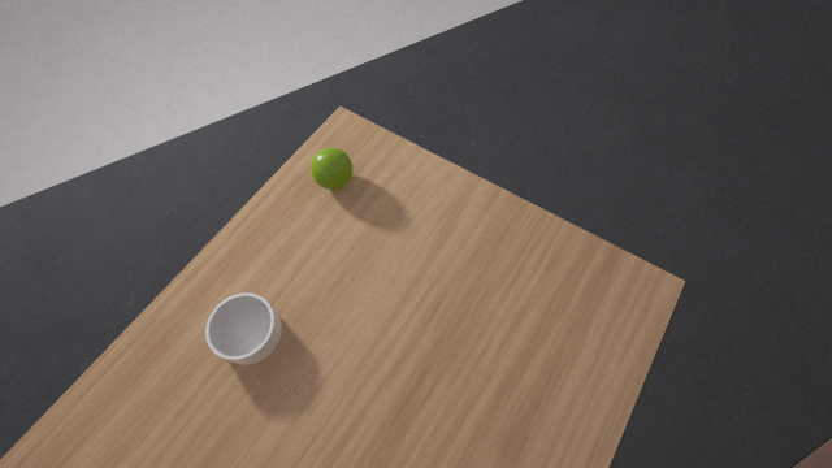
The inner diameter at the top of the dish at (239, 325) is 5.2 centimeters.
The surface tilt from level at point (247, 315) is 0 deg.
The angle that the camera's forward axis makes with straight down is 28 deg.
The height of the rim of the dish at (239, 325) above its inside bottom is 2.0 centimeters.
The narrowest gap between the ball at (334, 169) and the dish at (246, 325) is 12.6 centimeters.
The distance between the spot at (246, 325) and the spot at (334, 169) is 16.6 centimeters.
